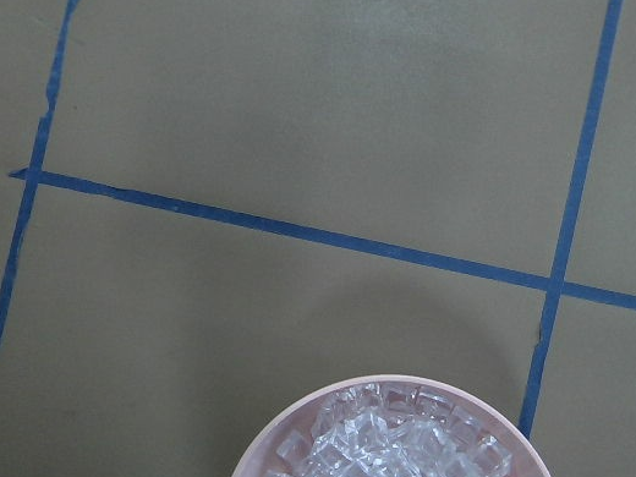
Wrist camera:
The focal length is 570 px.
The distance from the camera to pixel 170,162 is 43.4cm.
In camera coordinates, pixel 77,266 has a depth of 43.3cm.
In this image, the depth of pixel 566,417 is roughly 42.0cm.
